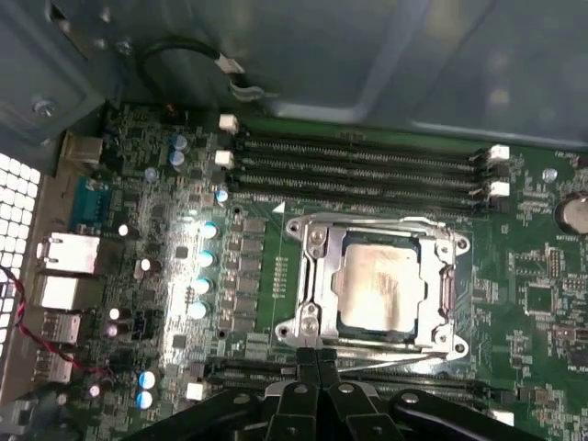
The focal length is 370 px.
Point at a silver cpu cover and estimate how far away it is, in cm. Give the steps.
Position in the image: (384, 284)
Edges: (299, 284), (454, 291)
Apparent span = √((454 - 299)² + (291 - 284)²) = 155 px
Actual span ≈ 8.2 cm
Distance = focal length × actual span / apparent span = 370 × 8.2 / 155 = 19.6 cm
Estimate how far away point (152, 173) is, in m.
0.200
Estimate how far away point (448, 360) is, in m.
0.192
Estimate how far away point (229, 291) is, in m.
0.193
